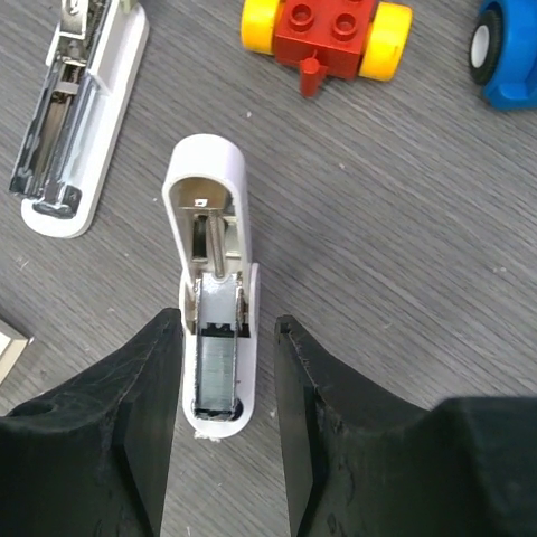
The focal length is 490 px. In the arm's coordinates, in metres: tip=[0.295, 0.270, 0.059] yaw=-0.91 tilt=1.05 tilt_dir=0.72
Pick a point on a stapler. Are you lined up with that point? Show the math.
Stapler: pixel (95, 50)
Where the gripper would land if it went straight down: (234, 328)
Error right in the picture ~ -0.052 m
Error up in the picture ~ 0.104 m
Picture right, in the arm's axes = (cos(yaw), sin(yaw)) = (cos(-0.91), sin(-0.91)) = (0.614, -0.790)
Picture up, in the arm's axes = (-sin(yaw), cos(yaw)) = (0.790, 0.614)
Move = error right * picture right + error up * picture up = -0.052 * (0.614, -0.790) + 0.104 * (0.790, 0.614) = (0.050, 0.105) m
Target = tip + move = (0.295, 0.270) + (0.050, 0.105) = (0.345, 0.375) m
Distance to move = sqrt(0.050**2 + 0.105**2) = 0.116 m
Lined up (within 0.02 m)? 0.116 >= 0.02, so no
